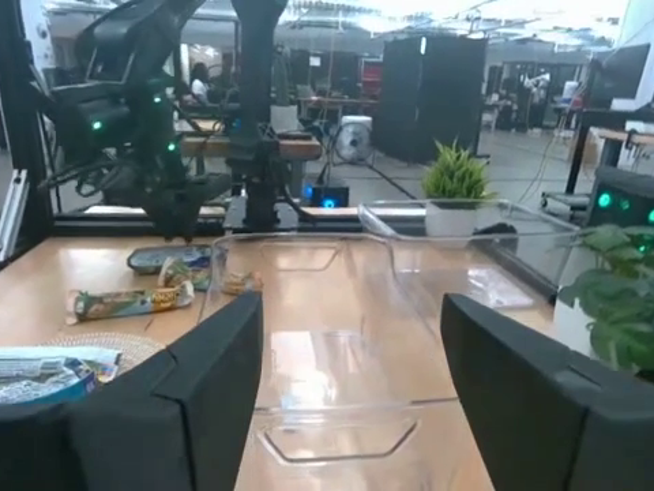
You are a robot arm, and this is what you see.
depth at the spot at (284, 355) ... 42 cm.
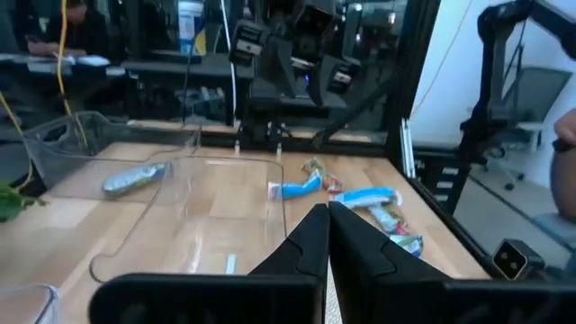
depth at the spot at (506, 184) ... 277 cm.
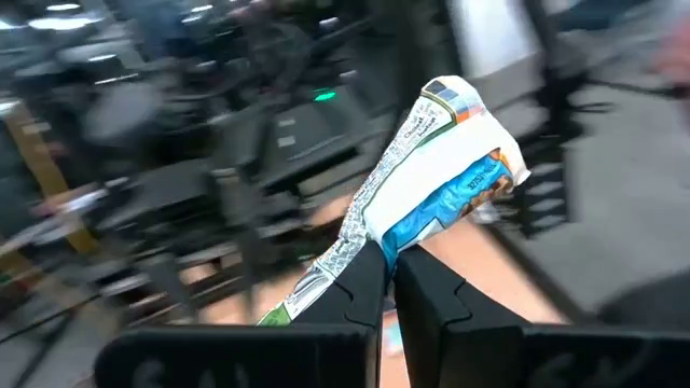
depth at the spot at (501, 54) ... 224 cm.
